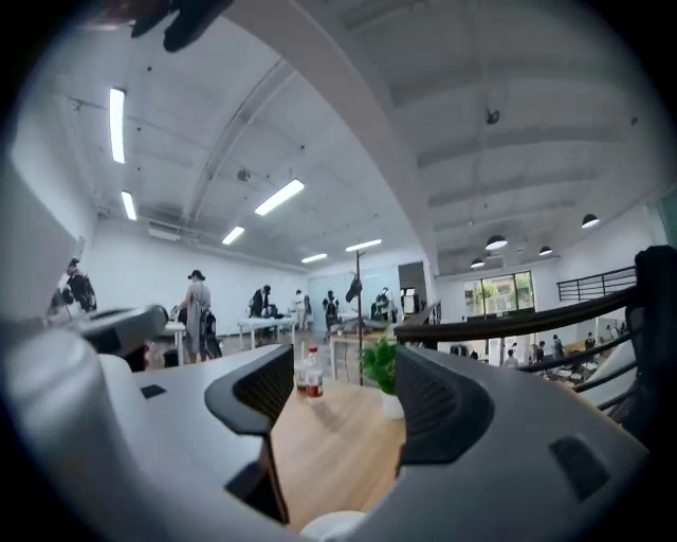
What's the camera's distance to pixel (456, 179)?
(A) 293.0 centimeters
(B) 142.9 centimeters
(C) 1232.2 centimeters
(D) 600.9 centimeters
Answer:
A
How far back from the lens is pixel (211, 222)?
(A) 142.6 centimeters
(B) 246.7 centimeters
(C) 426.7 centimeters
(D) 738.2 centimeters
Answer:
C
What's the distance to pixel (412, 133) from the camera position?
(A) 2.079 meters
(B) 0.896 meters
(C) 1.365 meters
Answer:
A
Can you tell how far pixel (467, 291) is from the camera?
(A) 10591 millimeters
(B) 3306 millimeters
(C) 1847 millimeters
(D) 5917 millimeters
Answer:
D
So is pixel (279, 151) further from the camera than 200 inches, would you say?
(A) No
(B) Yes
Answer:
A
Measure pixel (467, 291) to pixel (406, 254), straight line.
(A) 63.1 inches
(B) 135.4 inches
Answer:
B
